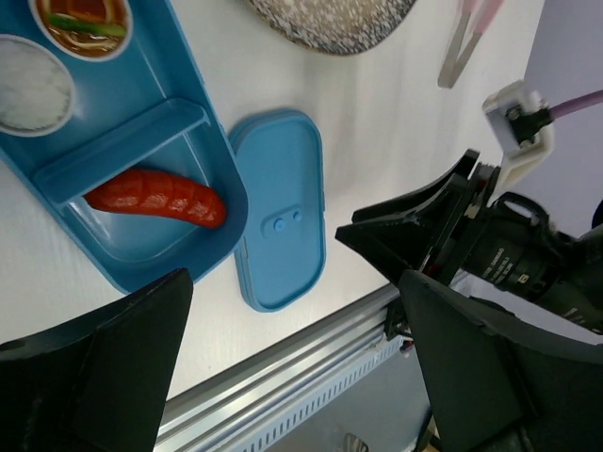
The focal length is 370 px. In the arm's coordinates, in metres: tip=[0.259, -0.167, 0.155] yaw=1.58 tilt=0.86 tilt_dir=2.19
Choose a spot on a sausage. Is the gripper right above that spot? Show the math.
Sausage: pixel (156, 195)
Spot straight below the gripper: (169, 204)
Error right in the image ≈ -0.007 m
Error up in the image ≈ 0.008 m
Image right, in the arm's axes = (cos(yaw), sin(yaw)) = (cos(1.58), sin(1.58)) = (-0.009, 1.000)
Image up, in the arm's axes = (-sin(yaw), cos(yaw)) = (-1.000, -0.009)
Move = error right · image right + error up · image up = -0.007 · (-0.009, 1.000) + 0.008 · (-1.000, -0.009) = (-0.008, -0.007) m
Goal = tip + move = (0.259, -0.167) + (-0.008, -0.007) = (0.251, -0.174) m
Distance to move = √((-0.008)² + (-0.007)²) = 0.011 m
Lined up (within 0.02 m)? 0.011 < 0.02, so yes
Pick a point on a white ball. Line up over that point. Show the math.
White ball: pixel (33, 89)
Spot straight below the gripper: (169, 204)
Error right in the image ≈ -0.054 m
Error up in the image ≈ 0.069 m
Image right, in the arm's axes = (cos(yaw), sin(yaw)) = (cos(1.58), sin(1.58)) = (-0.009, 1.000)
Image up, in the arm's axes = (-sin(yaw), cos(yaw)) = (-1.000, -0.009)
Move = error right · image right + error up · image up = -0.054 · (-0.009, 1.000) + 0.069 · (-1.000, -0.009) = (-0.069, -0.055) m
Goal = tip + move = (0.259, -0.167) + (-0.069, -0.055) = (0.190, -0.222) m
Distance to move = √((-0.069)² + (-0.055)²) = 0.088 m
Lined up already (within 0.02 m)? 0.088 ≥ 0.02, so no
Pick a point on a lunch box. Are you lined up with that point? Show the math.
Lunch box: pixel (141, 89)
Spot straight below the gripper: (169, 204)
Error right in the image ≈ 0.004 m
Error up in the image ≈ 0.066 m
Image right, in the arm's axes = (cos(yaw), sin(yaw)) = (cos(1.58), sin(1.58)) = (-0.009, 1.000)
Image up, in the arm's axes = (-sin(yaw), cos(yaw)) = (-1.000, -0.009)
Move = error right · image right + error up · image up = 0.004 · (-0.009, 1.000) + 0.066 · (-1.000, -0.009) = (-0.066, 0.003) m
Goal = tip + move = (0.259, -0.167) + (-0.066, 0.003) = (0.193, -0.164) m
Distance to move = √((-0.066)² + 0.003²) = 0.066 m
Lined up (within 0.02 m)? 0.066 ≥ 0.02, so no
